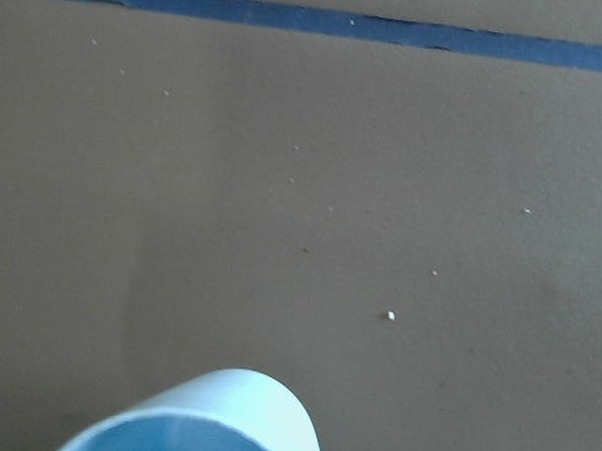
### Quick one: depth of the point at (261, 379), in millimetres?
Along the camera's viewing axis, the point at (261, 379) is 222 mm out.

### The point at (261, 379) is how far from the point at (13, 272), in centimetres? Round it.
The vector from the point at (13, 272) to the point at (261, 379) has a length of 11 cm.

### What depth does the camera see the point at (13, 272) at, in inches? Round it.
Relative to the camera, the point at (13, 272) sits at a depth of 9 in.

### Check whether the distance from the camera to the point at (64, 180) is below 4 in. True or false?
False

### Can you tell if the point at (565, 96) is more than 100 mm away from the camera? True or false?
True

